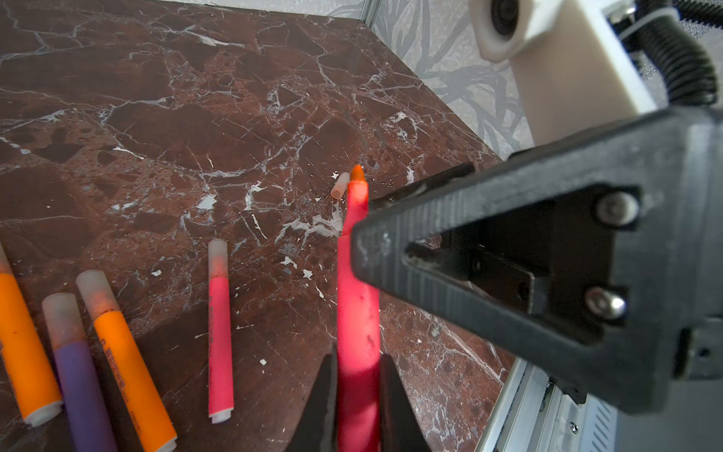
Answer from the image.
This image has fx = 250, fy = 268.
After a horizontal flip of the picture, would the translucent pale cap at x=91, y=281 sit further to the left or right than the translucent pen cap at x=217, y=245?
Right
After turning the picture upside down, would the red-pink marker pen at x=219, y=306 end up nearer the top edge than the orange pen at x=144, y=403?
No
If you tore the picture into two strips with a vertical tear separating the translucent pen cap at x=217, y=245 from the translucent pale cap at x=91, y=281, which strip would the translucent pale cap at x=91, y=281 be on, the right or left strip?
Left
